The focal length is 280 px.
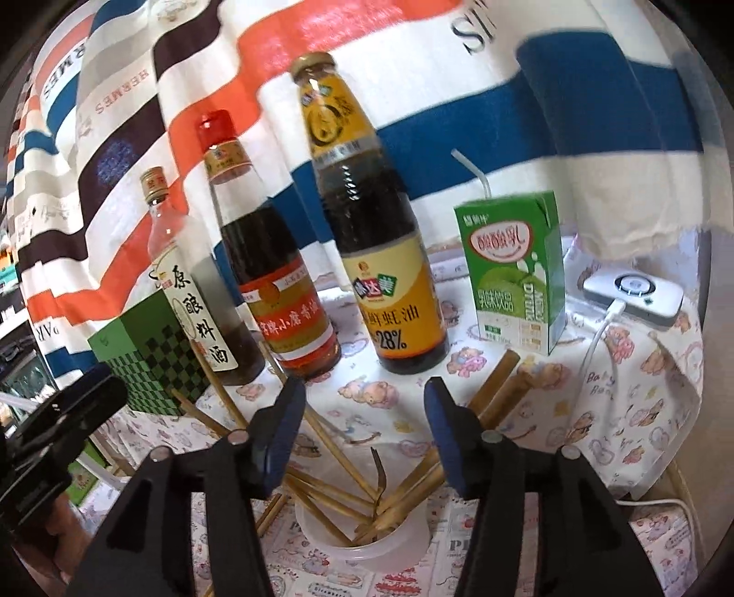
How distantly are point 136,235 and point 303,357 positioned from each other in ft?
0.999

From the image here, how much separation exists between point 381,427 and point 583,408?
0.175 m

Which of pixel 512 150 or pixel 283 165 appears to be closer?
pixel 512 150

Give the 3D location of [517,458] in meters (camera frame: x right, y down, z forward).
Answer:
(0.045, 0.043, 0.065)

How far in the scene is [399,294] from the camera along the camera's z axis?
17.9 cm

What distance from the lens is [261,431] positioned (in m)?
0.080

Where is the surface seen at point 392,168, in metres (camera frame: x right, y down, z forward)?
(0.017, -0.090, 0.162)

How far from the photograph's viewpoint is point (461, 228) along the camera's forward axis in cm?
18.2

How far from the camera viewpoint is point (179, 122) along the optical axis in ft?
0.613

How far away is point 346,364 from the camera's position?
0.824ft

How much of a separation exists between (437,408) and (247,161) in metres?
0.225

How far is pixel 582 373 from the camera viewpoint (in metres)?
0.158

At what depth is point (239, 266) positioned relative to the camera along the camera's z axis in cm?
21.5

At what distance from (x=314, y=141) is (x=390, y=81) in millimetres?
80

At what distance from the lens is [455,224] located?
0.210 metres

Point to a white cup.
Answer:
(404, 549)

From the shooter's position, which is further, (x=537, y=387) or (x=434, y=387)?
(x=537, y=387)

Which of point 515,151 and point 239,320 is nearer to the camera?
point 515,151
